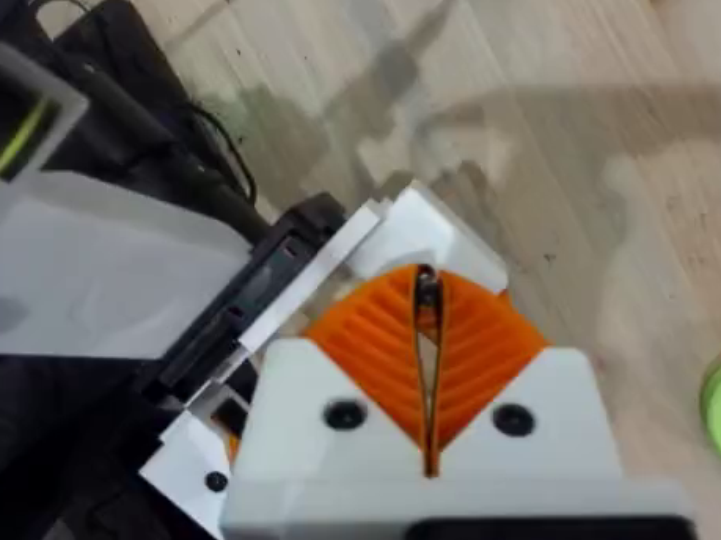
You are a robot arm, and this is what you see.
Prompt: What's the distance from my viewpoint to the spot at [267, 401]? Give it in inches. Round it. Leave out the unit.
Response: 5

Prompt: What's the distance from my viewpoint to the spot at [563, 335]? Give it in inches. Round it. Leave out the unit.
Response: 15

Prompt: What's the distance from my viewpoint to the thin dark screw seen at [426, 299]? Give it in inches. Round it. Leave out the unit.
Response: 6

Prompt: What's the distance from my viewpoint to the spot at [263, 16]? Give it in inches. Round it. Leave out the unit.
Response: 15

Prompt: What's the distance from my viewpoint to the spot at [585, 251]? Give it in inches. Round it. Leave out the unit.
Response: 15

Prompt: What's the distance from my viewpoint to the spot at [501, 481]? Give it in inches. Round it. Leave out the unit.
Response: 4

